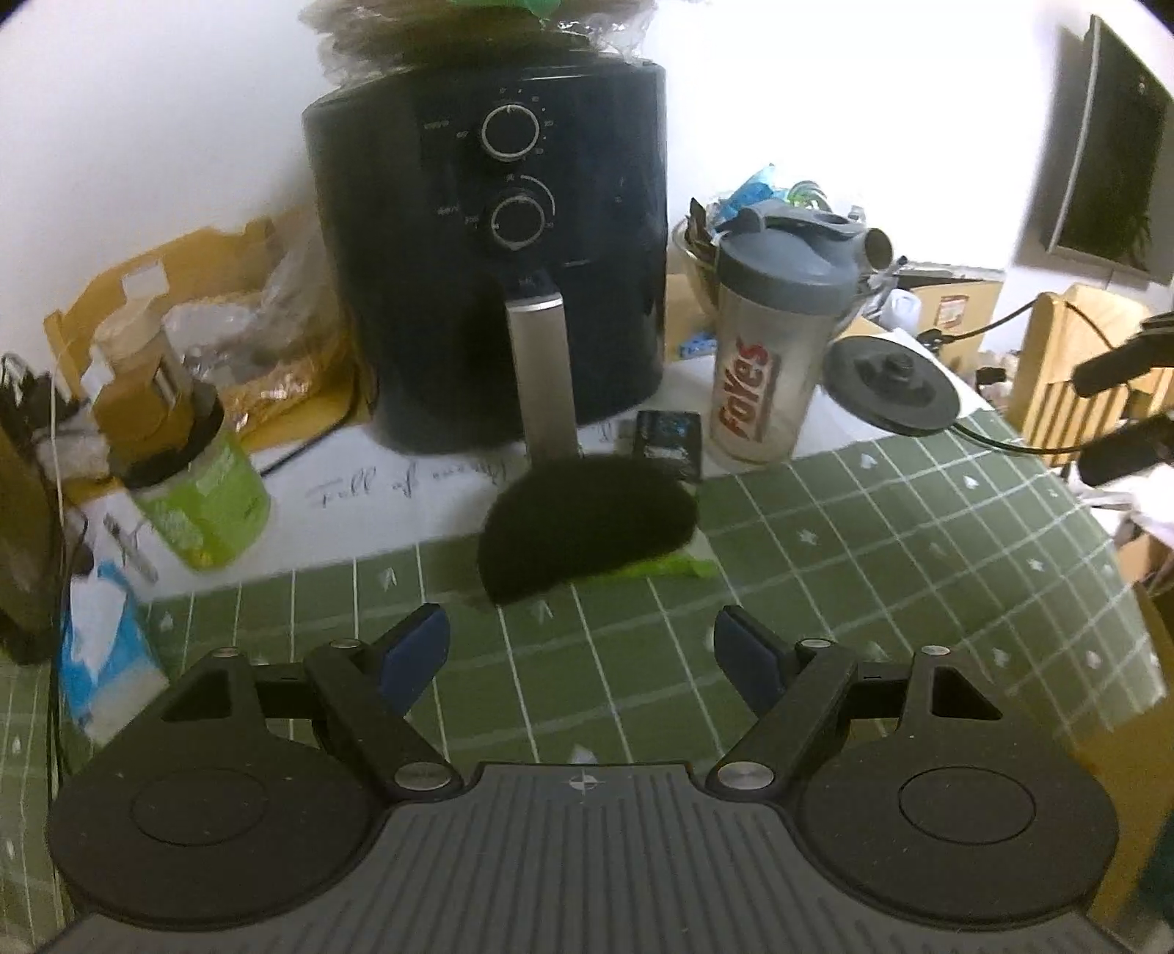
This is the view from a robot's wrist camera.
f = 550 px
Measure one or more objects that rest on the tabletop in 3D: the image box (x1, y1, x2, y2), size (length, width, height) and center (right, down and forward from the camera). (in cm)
1. dark brown oval object: [478, 455, 698, 605], [12.2, 5.4, 6.2], [-0.3, 3.3, 31.7] cm

